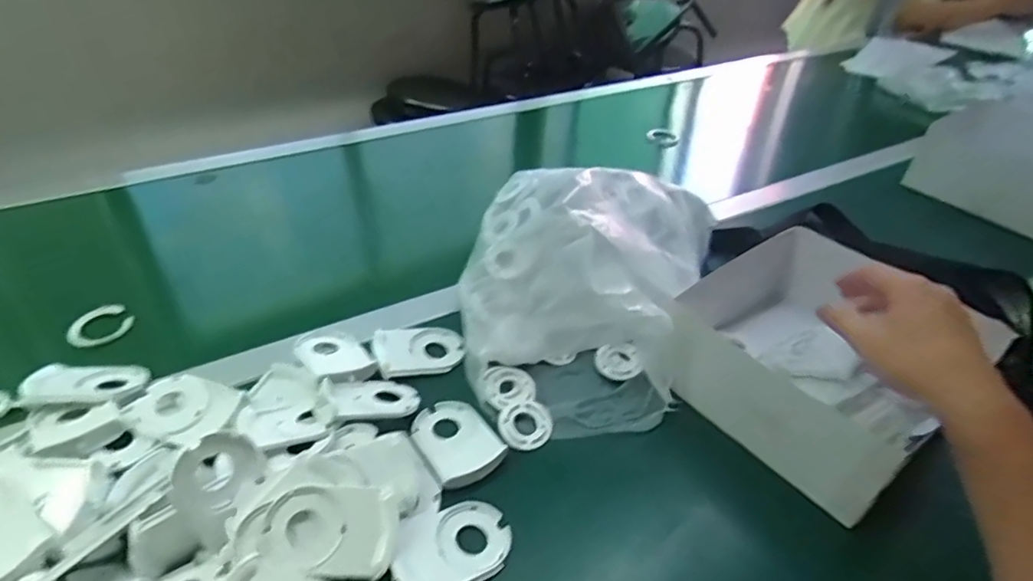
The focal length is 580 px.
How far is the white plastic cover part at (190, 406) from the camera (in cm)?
47.1
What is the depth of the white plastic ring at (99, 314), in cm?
57.4
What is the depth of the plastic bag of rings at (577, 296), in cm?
56.2
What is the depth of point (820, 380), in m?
0.476
